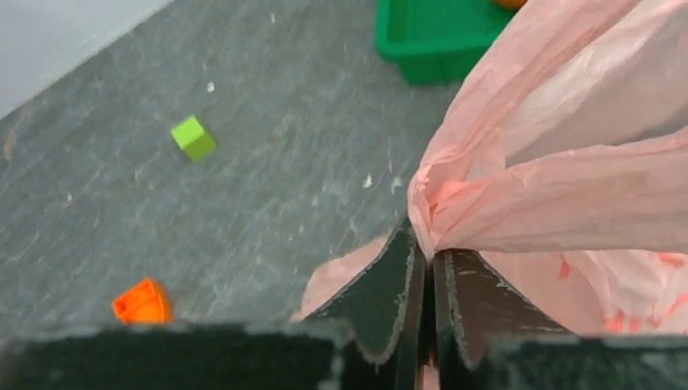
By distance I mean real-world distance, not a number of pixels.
direct distance the spot at pixel <217, 259>–the spot at pixel <357, 145>:
14.5 cm
distance camera to the spot at pixel <401, 97>:
51.3 cm
viewer distance to the spot at pixel <4, 54>:
61.3 cm
measured depth of the spot at pixel <52, 260>:
53.8 cm
the spot at pixel <55, 22> camera range:
61.9 cm
camera-to-spot at pixel <217, 259> distance:
49.0 cm
the spot at pixel <526, 225> camera distance:
12.0 cm
estimated depth of the spot at pixel <357, 145>:
50.3 cm
